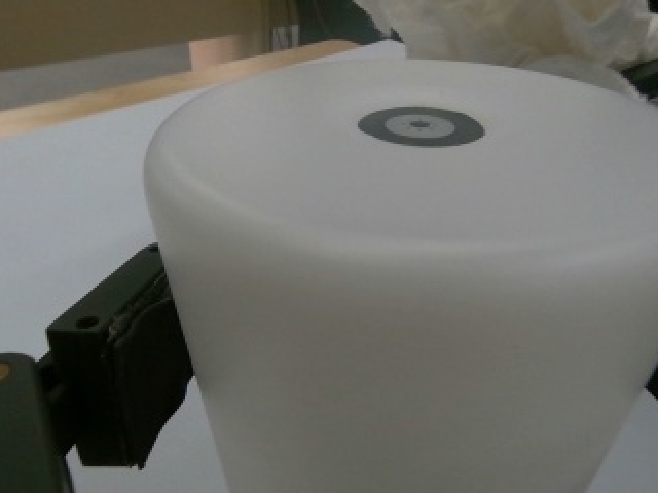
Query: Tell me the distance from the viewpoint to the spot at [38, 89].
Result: ~1483 mm
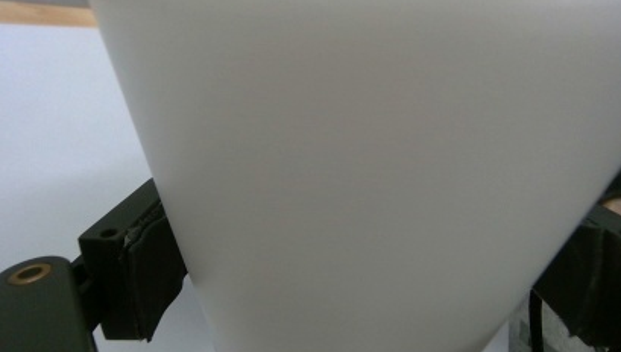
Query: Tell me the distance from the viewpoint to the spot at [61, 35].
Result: ~325 mm
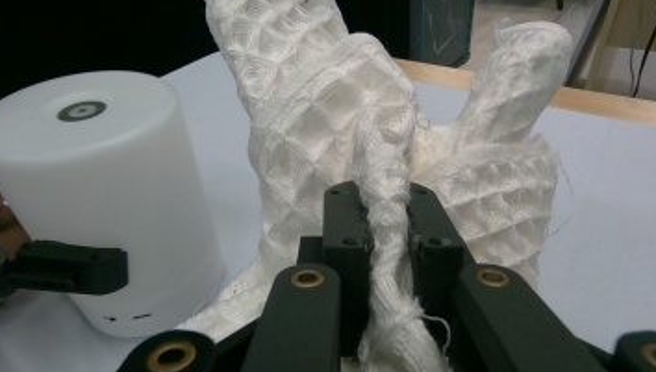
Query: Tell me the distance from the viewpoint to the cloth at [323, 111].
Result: ~121 mm
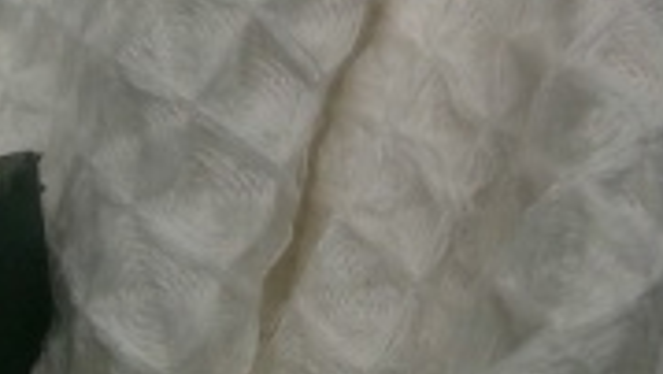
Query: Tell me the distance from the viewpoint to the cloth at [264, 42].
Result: ~89 mm
